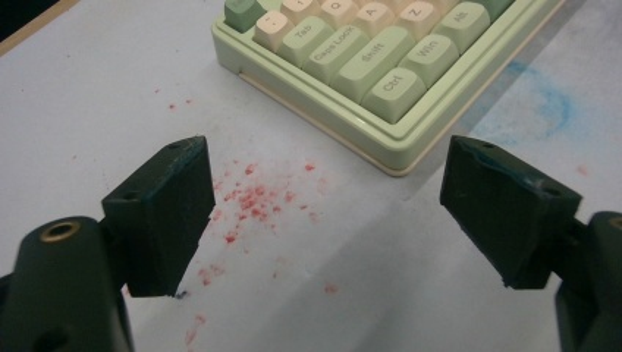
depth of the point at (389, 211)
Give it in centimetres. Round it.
approx. 14 centimetres

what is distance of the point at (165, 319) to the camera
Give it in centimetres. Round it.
approx. 14 centimetres

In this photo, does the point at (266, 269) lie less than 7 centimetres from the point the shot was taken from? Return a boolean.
false

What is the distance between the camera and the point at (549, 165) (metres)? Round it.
approx. 0.13 metres

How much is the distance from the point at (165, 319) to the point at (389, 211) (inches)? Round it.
approx. 4 inches

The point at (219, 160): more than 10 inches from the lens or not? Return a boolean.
false

